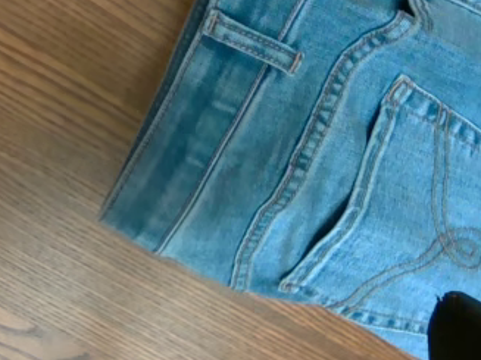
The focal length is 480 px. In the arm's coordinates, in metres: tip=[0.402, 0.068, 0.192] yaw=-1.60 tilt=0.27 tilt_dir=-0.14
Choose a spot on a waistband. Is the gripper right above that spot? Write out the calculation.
Waistband: at (194, 127)
Spot straight below the gripper: (198, 156)
Offset right in the image ≈ -0.002 m
Offset up in the image ≈ 0.015 m
Image right, in the arm's axes = (cos(yaw), sin(yaw)) = (cos(-1.60), sin(-1.60)) = (-0.029, -1.000)
Image up, in the arm's axes = (-sin(yaw), cos(yaw)) = (1.000, -0.029)
Move = offset right · image right + offset up · image up = -0.002 · (-0.029, -1.000) + 0.015 · (1.000, -0.029) = (0.015, 0.002) m
Goal = tip + move = (0.402, 0.068) + (0.015, 0.002) = (0.417, 0.070) m
Length of the move = √(0.015² + 0.002²) = 0.015 m
Lined up (within 0.02 m)? 0.015 < 0.02, so yes
